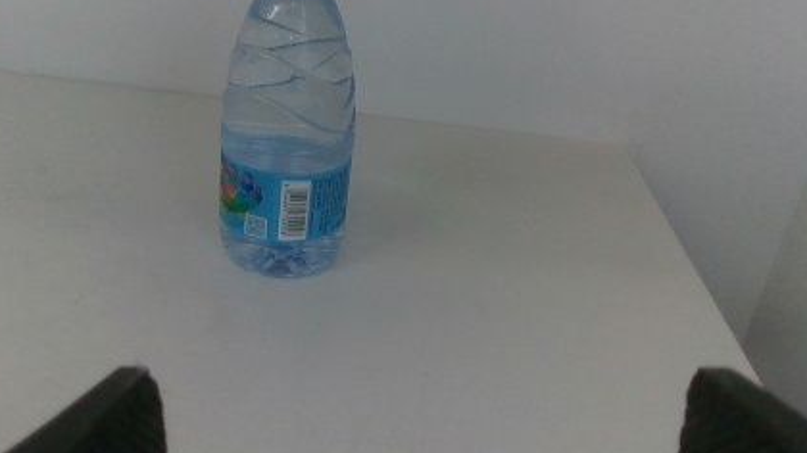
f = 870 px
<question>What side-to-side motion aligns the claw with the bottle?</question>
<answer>5.0 cm to the left</answer>
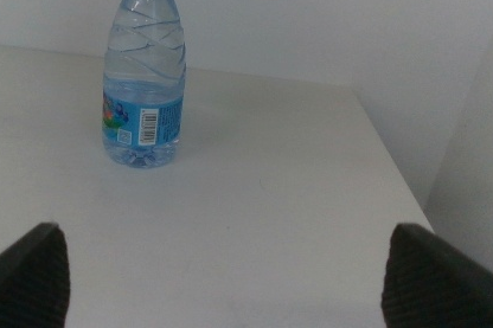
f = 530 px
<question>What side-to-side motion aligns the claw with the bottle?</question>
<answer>5.0 cm to the left</answer>
